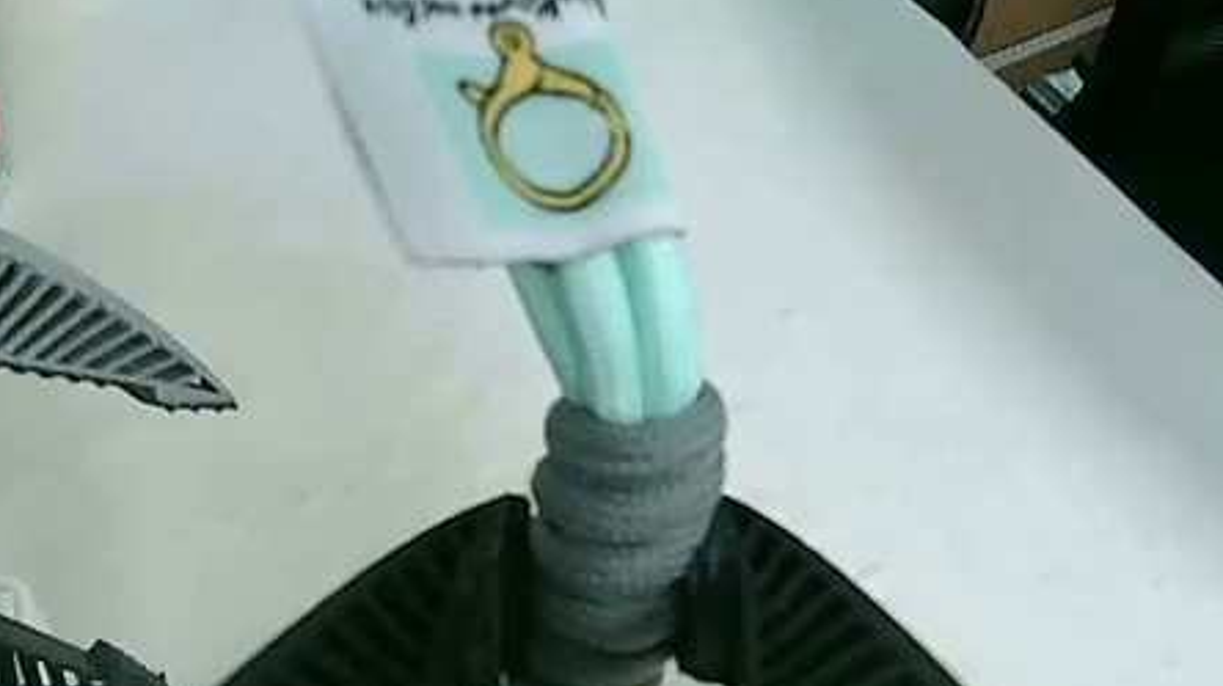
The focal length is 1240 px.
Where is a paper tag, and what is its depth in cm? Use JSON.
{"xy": [469, 56], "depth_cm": 11.1}
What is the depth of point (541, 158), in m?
0.112
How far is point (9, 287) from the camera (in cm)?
18.7
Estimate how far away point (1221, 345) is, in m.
0.539
